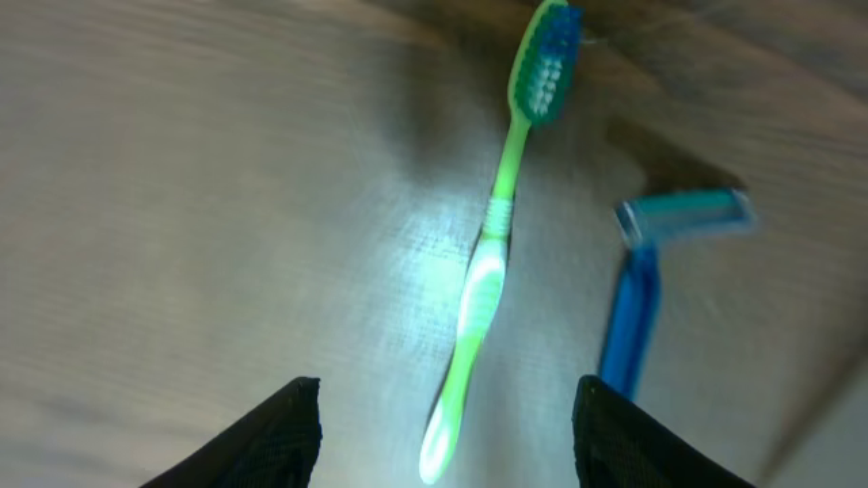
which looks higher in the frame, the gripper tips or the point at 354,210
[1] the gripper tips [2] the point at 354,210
[2]
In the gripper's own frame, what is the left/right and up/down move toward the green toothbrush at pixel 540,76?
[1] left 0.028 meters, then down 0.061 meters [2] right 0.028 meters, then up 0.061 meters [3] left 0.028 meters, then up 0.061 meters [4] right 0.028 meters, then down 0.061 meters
[2]
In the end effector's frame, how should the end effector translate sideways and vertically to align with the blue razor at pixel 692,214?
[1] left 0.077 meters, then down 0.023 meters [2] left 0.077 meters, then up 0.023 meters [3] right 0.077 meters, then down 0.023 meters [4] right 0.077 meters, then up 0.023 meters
[4]
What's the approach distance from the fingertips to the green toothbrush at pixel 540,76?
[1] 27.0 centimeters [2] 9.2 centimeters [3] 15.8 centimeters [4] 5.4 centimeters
[4]
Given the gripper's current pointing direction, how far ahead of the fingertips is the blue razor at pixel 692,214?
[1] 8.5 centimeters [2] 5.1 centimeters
[2]
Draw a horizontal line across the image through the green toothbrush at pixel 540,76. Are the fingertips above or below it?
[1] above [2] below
[2]
